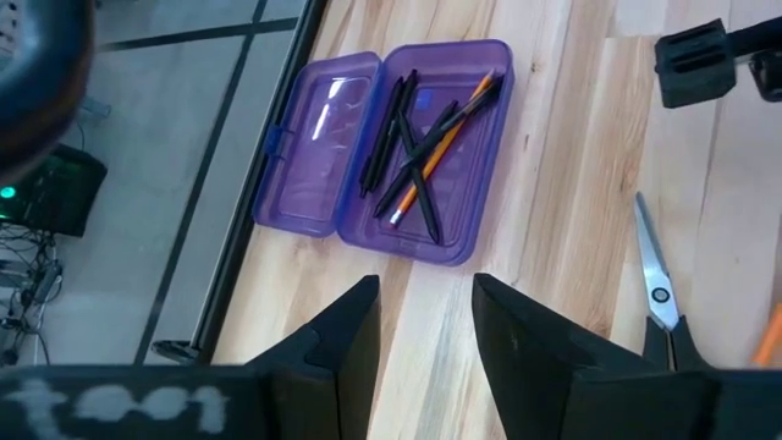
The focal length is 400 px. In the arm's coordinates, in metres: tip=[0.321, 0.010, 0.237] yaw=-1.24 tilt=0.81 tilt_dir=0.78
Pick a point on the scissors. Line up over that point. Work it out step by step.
Scissors: at (672, 353)
Going straight down, the gripper lands at: (533, 344)
Offset right in the image ≈ 0.093 m
Offset up in the image ≈ -0.011 m
Image right, in the arm's axes = (cos(yaw), sin(yaw)) = (cos(-1.24), sin(-1.24)) = (0.325, -0.946)
Image up, in the arm's axes = (-sin(yaw), cos(yaw)) = (0.946, 0.325)
Move = offset right · image right + offset up · image up = 0.093 · (0.325, -0.946) + (-0.011) · (0.946, 0.325) = (0.020, -0.092) m
Goal = tip + move = (0.321, 0.010) + (0.020, -0.092) = (0.341, -0.082) m
Distance to move = √(0.020² + (-0.092)²) = 0.094 m
Already lined up (within 0.02 m)? 0.094 ≥ 0.02, so no
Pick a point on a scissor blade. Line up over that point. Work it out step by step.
Scissor blade: at (661, 298)
Going straight down, the gripper lands at: (533, 344)
Offset right in the image ≈ 0.094 m
Offset up in the image ≈ 0.028 m
Image right, in the arm's axes = (cos(yaw), sin(yaw)) = (cos(-1.24), sin(-1.24)) = (0.325, -0.946)
Image up, in the arm's axes = (-sin(yaw), cos(yaw)) = (0.946, 0.325)
Move = offset right · image right + offset up · image up = 0.094 · (0.325, -0.946) + 0.028 · (0.946, 0.325) = (0.057, -0.080) m
Goal = tip + move = (0.321, 0.010) + (0.057, -0.080) = (0.378, -0.070) m
Distance to move = √(0.057² + (-0.080)²) = 0.098 m
Already lined up (within 0.02 m)? 0.098 ≥ 0.02, so no
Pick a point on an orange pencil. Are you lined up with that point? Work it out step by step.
Orange pencil: at (444, 146)
Going straight down, the gripper lands at: (533, 344)
Offset right in the image ≈ -0.059 m
Offset up in the image ≈ 0.188 m
Image right, in the arm's axes = (cos(yaw), sin(yaw)) = (cos(-1.24), sin(-1.24)) = (0.325, -0.946)
Image up, in the arm's axes = (-sin(yaw), cos(yaw)) = (0.946, 0.325)
Move = offset right · image right + offset up · image up = -0.059 · (0.325, -0.946) + 0.188 · (0.946, 0.325) = (0.159, 0.117) m
Goal = tip + move = (0.321, 0.010) + (0.159, 0.117) = (0.480, 0.127) m
Distance to move = √(0.159² + 0.117²) = 0.197 m
Lined up (within 0.02 m)? 0.197 ≥ 0.02, so no
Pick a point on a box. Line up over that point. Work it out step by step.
Box: at (310, 203)
Going straight down, the gripper lands at: (533, 344)
Offset right in the image ≈ -0.225 m
Offset up in the image ≈ 0.163 m
Image right, in the arm's axes = (cos(yaw), sin(yaw)) = (cos(-1.24), sin(-1.24)) = (0.325, -0.946)
Image up, in the arm's axes = (-sin(yaw), cos(yaw)) = (0.946, 0.325)
Move = offset right · image right + offset up · image up = -0.225 · (0.325, -0.946) + 0.163 · (0.946, 0.325) = (0.081, 0.266) m
Goal = tip + move = (0.321, 0.010) + (0.081, 0.266) = (0.402, 0.276) m
Distance to move = √(0.081² + 0.266²) = 0.278 m
Already lined up (within 0.02 m)? 0.278 ≥ 0.02, so no
